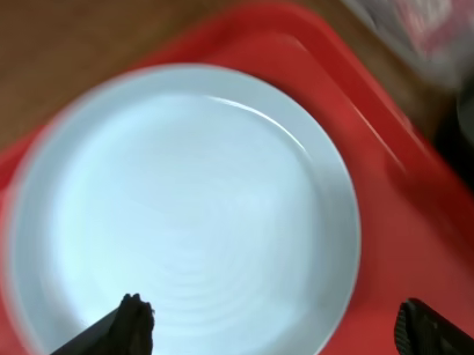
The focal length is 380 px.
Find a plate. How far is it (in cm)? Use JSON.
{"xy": [184, 206], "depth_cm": 21.4}
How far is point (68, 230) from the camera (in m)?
0.205
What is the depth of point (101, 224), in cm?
21.0
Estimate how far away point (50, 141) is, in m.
0.203
